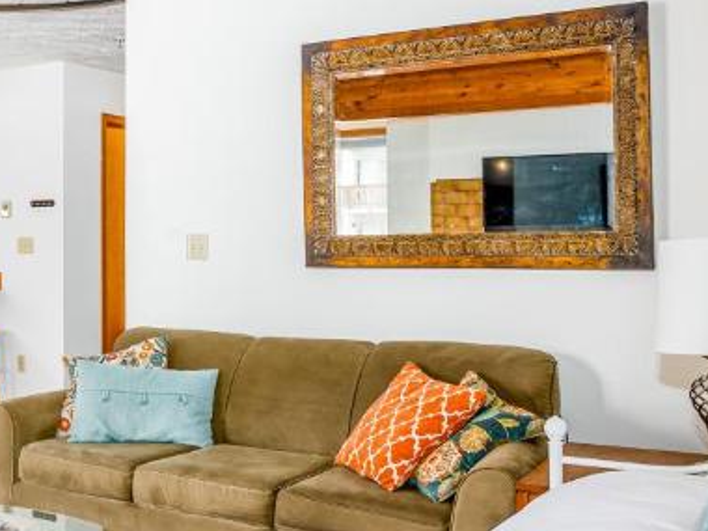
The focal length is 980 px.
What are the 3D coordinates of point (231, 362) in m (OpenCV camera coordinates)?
(-0.50, 0.39, 3.96)

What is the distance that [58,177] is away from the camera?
6.40m

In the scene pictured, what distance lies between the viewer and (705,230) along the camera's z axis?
3.48 meters

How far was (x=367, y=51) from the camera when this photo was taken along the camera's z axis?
392cm

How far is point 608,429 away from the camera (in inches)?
142

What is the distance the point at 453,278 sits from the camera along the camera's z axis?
3.86 m

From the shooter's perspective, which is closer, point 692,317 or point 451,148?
point 692,317

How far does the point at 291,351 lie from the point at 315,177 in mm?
728

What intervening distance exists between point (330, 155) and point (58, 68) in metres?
3.11

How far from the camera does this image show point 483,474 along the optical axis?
2865mm

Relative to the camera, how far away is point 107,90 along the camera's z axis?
6.74 meters

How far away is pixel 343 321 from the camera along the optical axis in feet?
13.4

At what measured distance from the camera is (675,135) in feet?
11.5

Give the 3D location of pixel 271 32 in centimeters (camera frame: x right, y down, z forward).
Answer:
(-37, -101, 420)

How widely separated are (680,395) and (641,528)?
64.5 inches

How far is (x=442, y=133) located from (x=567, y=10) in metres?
0.63

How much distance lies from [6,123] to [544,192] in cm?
437

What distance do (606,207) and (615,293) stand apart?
31 centimetres

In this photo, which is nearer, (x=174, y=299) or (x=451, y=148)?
(x=451, y=148)

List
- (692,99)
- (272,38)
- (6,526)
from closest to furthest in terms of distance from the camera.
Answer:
(6,526), (692,99), (272,38)

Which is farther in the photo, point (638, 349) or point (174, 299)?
point (174, 299)

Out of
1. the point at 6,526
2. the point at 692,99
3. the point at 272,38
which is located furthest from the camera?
the point at 272,38

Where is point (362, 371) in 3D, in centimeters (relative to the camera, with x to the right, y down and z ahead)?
(2, 39, 368)
